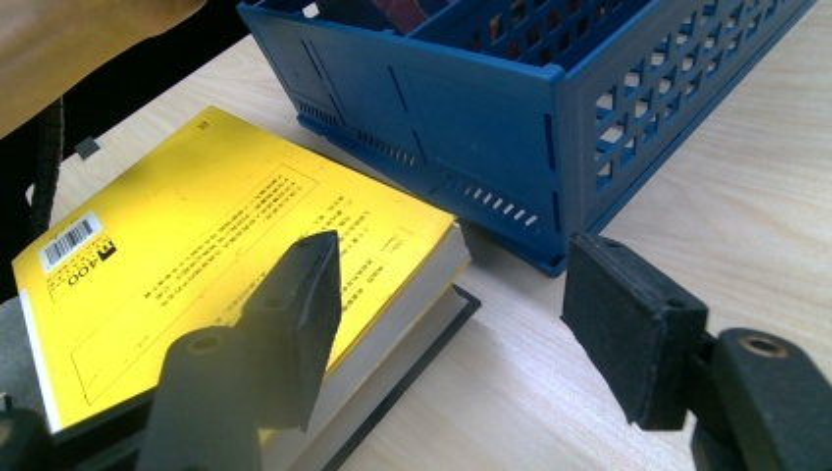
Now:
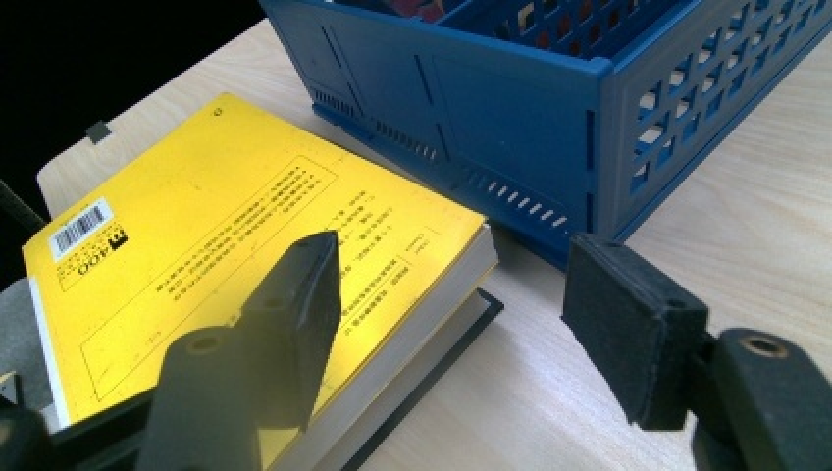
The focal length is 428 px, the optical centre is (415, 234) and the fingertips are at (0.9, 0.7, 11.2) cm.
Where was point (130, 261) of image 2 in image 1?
[118, 271]
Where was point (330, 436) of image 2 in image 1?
[311, 429]
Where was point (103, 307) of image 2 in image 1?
[92, 315]
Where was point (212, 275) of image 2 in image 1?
[198, 281]
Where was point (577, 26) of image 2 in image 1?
[547, 35]
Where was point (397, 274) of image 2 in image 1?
[373, 273]
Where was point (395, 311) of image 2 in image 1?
[370, 307]
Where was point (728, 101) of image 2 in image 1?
[688, 101]
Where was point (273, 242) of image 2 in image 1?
[257, 247]
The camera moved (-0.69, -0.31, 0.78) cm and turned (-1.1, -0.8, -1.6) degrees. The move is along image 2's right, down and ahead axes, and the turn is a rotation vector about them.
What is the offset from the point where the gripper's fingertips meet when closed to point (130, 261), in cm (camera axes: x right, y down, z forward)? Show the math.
Match in image 1: (118, 271)
Lens distortion: small
Without the rotation = (118, 271) rotated by (1.1, 0.8, 1.6) degrees = (126, 254)
Parallax in y = 254 − 261 = -7 px, too small to triangulate
Estimated depth ≈ 19.4 cm
Right of the camera = (x − centre x) × depth / focal length = (130 − 415) × 19.4 / 428 = -12.9 cm
Down from the camera = (y − centre y) × depth / focal length = (261 − 234) × 19.4 / 428 = 1.2 cm
From the fingertips = (right, down, depth) − fingertips = (-12.9, 1.2, 19.4) − (0.9, 0.7, 11.2) = (-13.8, 0.5, 8.2) cm
Between the fingers? no
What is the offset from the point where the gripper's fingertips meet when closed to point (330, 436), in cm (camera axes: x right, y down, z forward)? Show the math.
Match in image 1: (311, 429)
Lens distortion: small
Without the rotation = (311, 429) rotated by (1.1, 0.8, 1.6) degrees = (313, 416)
Parallax in y = 416 − 436 = -20 px
Pixels from centre = 416 − 234 = 182 px
Depth = (focal length × move down − pixels from centre × move ahead) / parallax = (428 × (-0.31) − 182 × 0.78) / (-20) = (-132.68 − 141.96) / (-20) = -274.64 / (-20) = 13.7 cm
Right of the camera = (x − centre x) × depth / focal length = (330 − 415) × 13.7 / 428 = -2.7 cm
Down from the camera = (y − centre y) × depth / focal length = (436 − 234) × 13.7 / 428 = 6.5 cm
From the fingertips = (right, down, depth) − fingertips = (-2.7, 6.5, 13.7) − (0.9, 0.7, 11.2) = (-3.6, 5.8, 2.5) cm
Between the fingers? no
